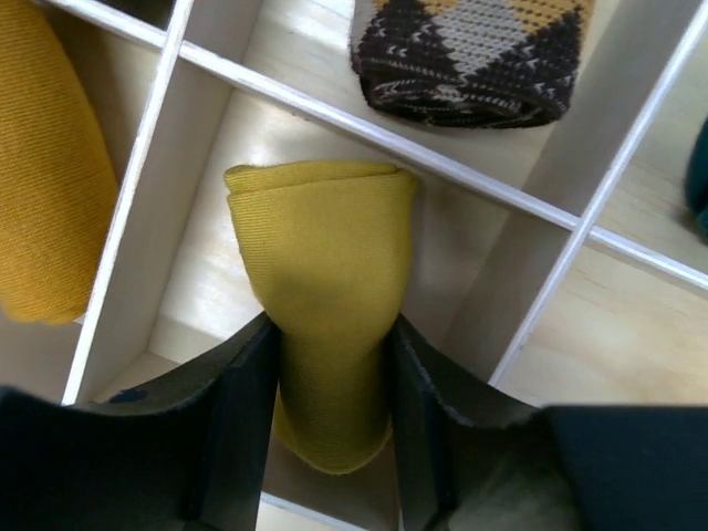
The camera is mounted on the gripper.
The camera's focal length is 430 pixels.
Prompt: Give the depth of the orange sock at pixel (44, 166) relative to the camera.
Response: It's 112 millimeters away.

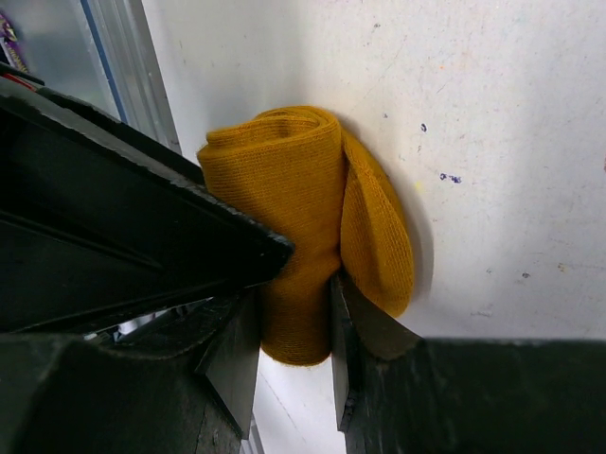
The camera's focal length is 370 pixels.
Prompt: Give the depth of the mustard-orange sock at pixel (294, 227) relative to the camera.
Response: It's 116 millimeters away.

